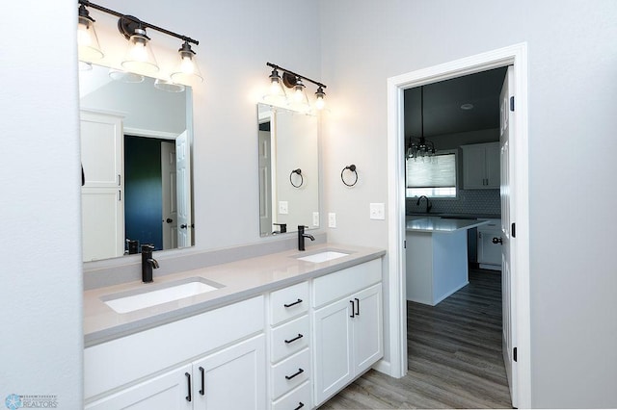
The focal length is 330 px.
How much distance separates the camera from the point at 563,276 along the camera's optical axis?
1758 mm

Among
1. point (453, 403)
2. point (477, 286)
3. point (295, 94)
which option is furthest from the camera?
point (477, 286)

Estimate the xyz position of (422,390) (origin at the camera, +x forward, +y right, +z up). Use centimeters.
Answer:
(219, 75, -122)

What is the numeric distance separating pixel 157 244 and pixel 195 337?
673 mm

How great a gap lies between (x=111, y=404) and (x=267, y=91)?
1.92 meters

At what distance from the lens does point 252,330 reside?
1.50 m

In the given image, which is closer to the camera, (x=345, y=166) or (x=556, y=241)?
(x=556, y=241)

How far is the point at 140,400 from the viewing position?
1146 mm

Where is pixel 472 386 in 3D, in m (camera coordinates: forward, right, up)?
(2.21, 1.09, -1.20)

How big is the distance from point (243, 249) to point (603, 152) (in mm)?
2005

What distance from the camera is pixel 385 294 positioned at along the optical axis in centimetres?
242

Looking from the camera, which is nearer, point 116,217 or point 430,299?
point 116,217

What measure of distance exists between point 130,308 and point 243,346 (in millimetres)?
532

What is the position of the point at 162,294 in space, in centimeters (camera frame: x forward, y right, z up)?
(162, -71, -43)

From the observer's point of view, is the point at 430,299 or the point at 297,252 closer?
the point at 297,252

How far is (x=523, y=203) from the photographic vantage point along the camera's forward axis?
6.06 ft

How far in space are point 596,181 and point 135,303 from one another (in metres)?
2.30

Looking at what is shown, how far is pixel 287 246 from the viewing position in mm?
2451

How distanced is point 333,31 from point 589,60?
67.2 inches

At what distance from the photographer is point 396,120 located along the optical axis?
91.7 inches

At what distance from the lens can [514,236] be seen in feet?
6.29

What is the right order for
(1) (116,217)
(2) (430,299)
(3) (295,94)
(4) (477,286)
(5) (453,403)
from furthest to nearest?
1. (4) (477,286)
2. (2) (430,299)
3. (3) (295,94)
4. (5) (453,403)
5. (1) (116,217)

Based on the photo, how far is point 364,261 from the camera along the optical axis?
221 cm
